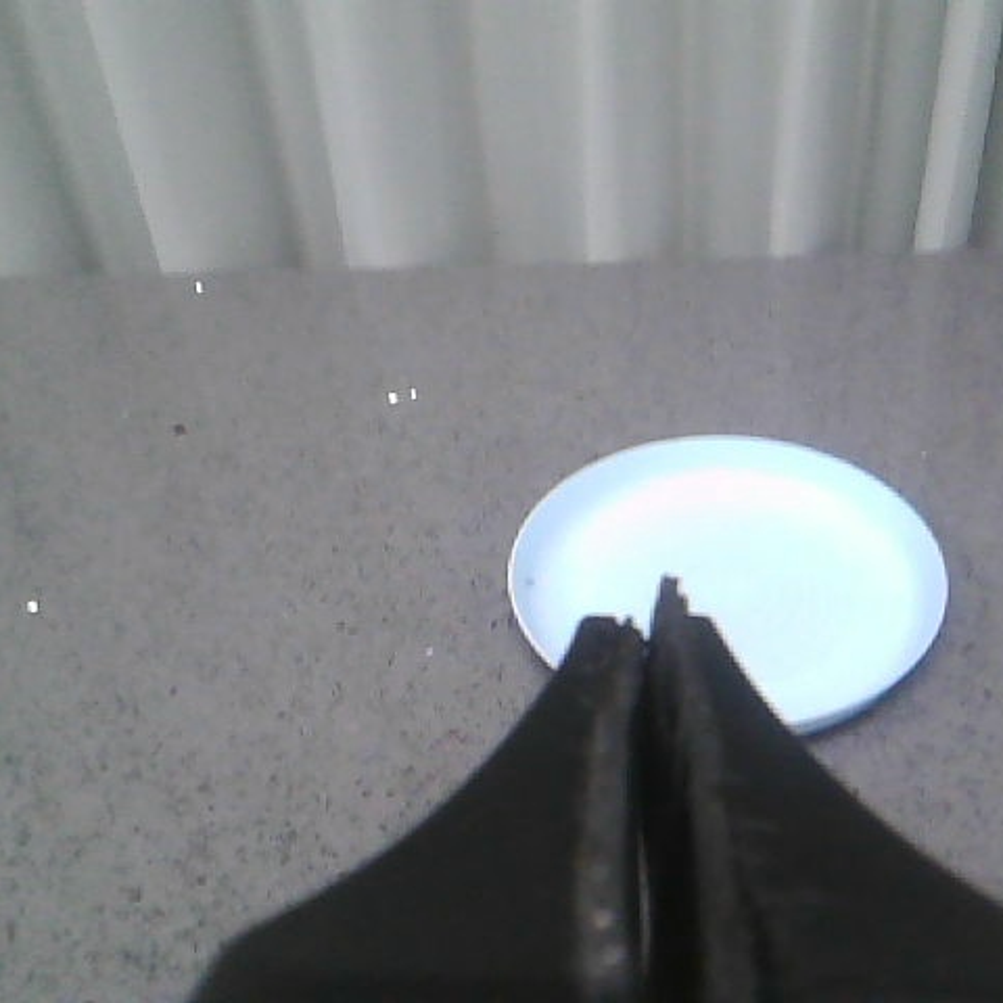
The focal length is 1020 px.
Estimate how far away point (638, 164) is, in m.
0.700
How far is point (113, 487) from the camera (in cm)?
52.4
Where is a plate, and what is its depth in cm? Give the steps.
Location: (809, 563)
Endpoints: (527, 516), (940, 625)
Size in pixels = sqrt((940 - 527)^2 + (625 - 516)^2) = 427 px
Actual size ≈ 18.4 cm
Depth = focal length * actual size / size in pixels = 1020 * 18.4 / 427 = 44.0 cm
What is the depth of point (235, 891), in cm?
34.1
